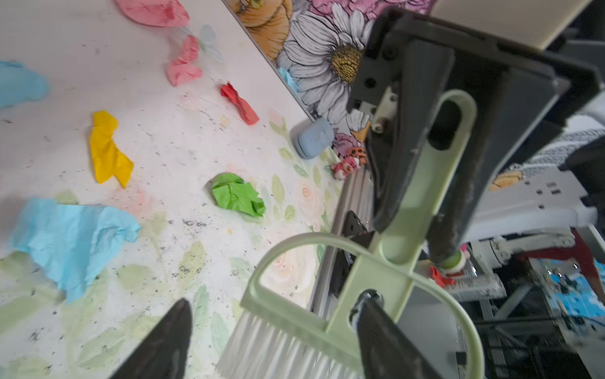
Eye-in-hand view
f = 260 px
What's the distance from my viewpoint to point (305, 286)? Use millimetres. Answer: Estimated at 427 millimetres.
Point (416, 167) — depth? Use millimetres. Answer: The depth is 111 millimetres.
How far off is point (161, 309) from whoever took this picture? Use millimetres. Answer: Looks like 259 millimetres.
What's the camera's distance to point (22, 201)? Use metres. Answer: I'd estimate 0.200 metres.
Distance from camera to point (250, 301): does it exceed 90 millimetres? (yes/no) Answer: yes
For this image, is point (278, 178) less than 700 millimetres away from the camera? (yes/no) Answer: yes
